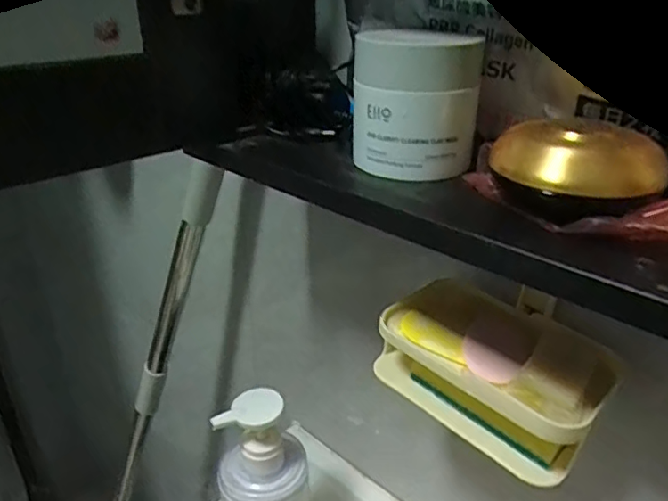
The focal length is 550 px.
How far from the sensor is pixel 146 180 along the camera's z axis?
696mm

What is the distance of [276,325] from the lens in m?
0.633

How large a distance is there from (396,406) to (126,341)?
0.718 metres

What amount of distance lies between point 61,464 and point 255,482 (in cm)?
107.5

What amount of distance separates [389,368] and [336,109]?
179 millimetres

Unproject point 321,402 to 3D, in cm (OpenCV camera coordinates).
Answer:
(-1.5, 17.3, 62.8)

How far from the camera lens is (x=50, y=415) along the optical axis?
120.7 cm

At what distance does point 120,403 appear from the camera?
4.098 ft

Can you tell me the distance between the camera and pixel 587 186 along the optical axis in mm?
247

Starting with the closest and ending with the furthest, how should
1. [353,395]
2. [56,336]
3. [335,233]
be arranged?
[335,233], [353,395], [56,336]

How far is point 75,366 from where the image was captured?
3.734 feet

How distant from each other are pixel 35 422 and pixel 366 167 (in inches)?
46.90

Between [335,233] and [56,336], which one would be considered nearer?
[335,233]

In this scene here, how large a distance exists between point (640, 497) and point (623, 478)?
0.66 inches

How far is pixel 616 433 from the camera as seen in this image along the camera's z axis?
0.372 metres

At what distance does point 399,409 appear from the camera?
525mm

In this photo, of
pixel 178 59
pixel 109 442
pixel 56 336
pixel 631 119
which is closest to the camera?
pixel 631 119

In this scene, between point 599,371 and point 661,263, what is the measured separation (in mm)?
124

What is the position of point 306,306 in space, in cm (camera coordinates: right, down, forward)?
(-2.8, 5.8, 57.6)

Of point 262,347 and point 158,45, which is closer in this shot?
point 158,45

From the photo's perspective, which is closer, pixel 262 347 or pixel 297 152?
pixel 297 152

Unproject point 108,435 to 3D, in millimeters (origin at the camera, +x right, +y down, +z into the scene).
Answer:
(-531, 435, 1299)

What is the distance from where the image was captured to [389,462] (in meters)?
0.565
